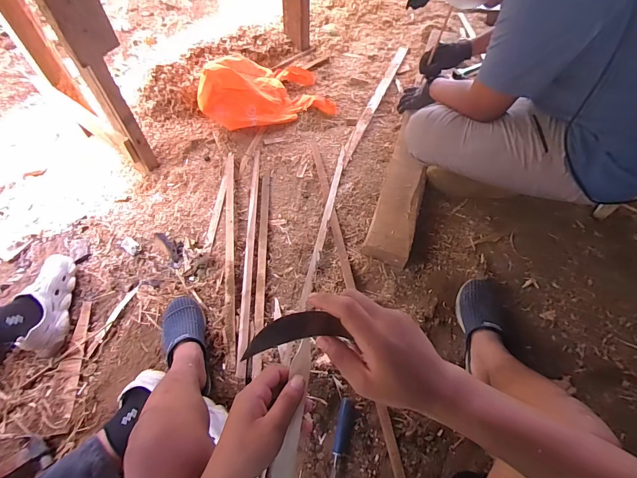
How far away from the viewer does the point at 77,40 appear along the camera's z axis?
2.579ft

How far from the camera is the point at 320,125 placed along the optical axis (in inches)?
52.56

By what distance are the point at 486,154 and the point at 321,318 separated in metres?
0.776

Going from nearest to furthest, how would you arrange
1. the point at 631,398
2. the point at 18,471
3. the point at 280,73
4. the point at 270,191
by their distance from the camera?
the point at 18,471 → the point at 631,398 → the point at 270,191 → the point at 280,73

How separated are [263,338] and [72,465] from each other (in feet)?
1.977

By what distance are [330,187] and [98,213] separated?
2.669 ft

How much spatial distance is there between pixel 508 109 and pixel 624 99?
0.223 metres

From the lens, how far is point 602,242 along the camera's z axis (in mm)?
1014

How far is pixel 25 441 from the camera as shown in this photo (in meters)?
0.732

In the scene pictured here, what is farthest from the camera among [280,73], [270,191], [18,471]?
[280,73]

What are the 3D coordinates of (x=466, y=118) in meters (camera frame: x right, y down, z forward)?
(0.392, -0.320, 0.944)

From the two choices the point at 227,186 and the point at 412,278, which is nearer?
the point at 412,278

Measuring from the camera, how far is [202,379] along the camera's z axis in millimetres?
750

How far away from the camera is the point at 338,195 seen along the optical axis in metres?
1.106

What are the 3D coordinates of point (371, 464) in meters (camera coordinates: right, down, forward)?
(0.109, 0.464, 0.709)

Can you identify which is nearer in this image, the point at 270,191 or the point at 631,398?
the point at 631,398

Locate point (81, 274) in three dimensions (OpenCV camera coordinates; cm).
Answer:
(-70.2, 10.4, 97.5)

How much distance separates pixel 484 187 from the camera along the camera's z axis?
3.414 ft

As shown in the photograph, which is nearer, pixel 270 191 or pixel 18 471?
pixel 18 471

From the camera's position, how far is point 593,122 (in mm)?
775

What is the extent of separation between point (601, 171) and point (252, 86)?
41.80 inches

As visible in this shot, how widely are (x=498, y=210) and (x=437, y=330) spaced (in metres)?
0.458

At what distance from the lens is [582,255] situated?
3.248 ft
